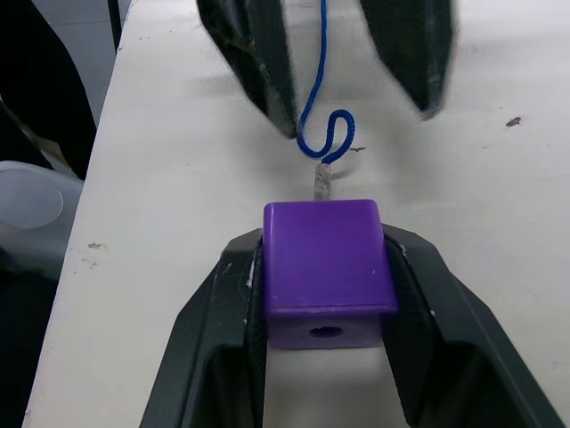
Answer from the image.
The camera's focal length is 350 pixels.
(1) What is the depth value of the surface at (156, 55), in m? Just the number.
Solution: 0.170
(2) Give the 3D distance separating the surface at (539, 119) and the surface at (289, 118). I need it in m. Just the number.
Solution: 0.107
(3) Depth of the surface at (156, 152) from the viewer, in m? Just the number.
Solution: 0.136
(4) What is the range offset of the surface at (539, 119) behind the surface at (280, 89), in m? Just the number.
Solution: 0.050
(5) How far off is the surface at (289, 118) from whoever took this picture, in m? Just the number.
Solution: 0.091
